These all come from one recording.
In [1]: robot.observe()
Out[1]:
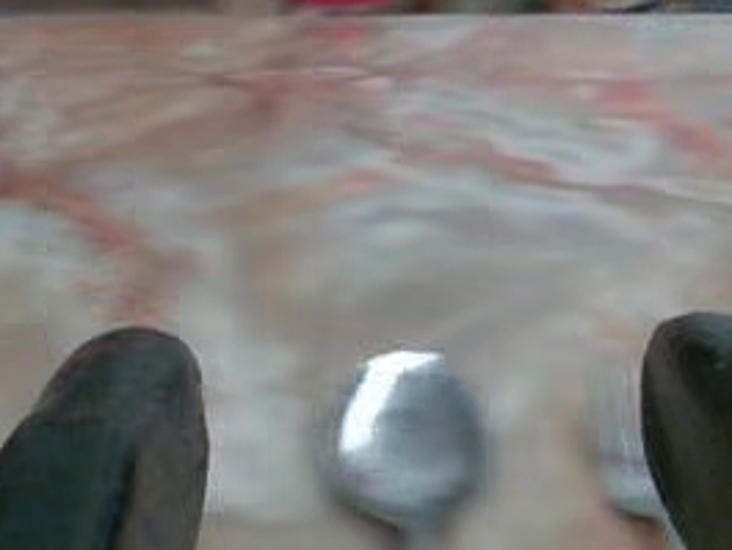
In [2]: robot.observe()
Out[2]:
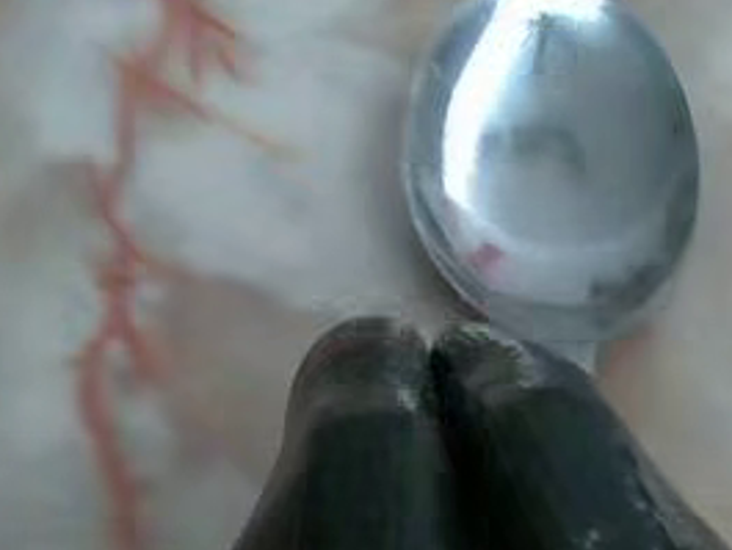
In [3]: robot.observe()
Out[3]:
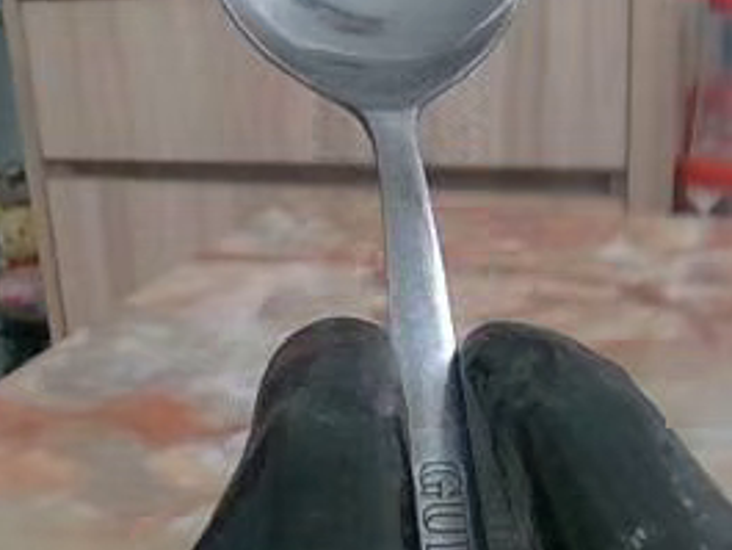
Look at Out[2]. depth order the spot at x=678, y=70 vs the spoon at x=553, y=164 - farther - the spot at x=678, y=70
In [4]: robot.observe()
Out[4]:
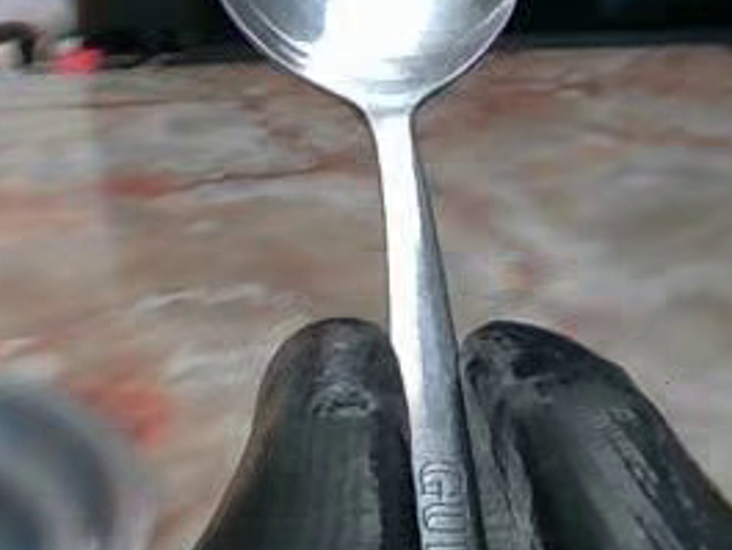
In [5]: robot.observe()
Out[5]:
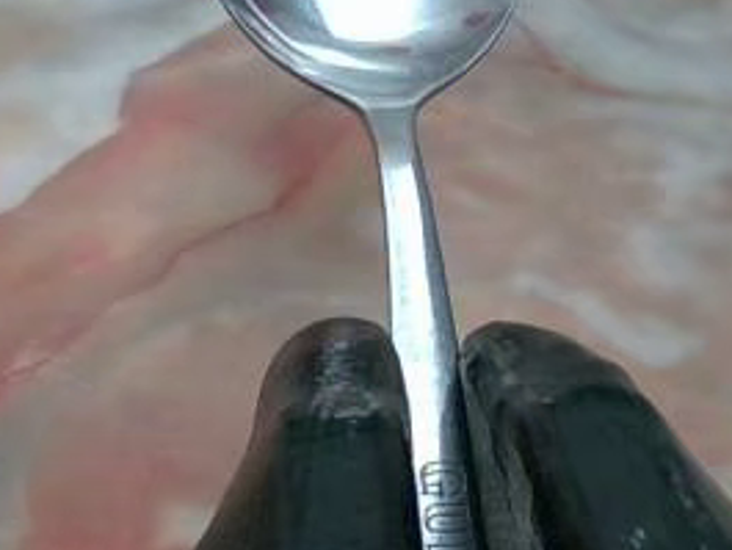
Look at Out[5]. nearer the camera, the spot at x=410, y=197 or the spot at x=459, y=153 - the spot at x=410, y=197
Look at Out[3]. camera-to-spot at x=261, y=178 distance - 94.8 cm
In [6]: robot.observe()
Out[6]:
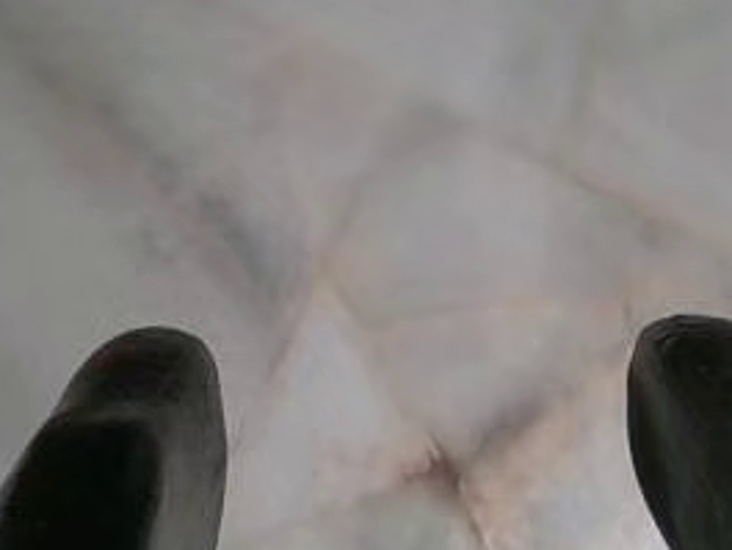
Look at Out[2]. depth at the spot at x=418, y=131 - 16.1 cm
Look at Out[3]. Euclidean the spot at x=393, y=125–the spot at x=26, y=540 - 29.0 cm
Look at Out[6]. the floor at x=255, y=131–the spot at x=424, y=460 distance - 24.0 cm
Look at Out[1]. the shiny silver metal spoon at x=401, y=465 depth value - 27.2 cm
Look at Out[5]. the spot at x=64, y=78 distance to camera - 22.3 cm
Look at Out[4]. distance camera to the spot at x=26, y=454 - 27.1 cm
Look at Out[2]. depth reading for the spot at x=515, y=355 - 8.6 cm
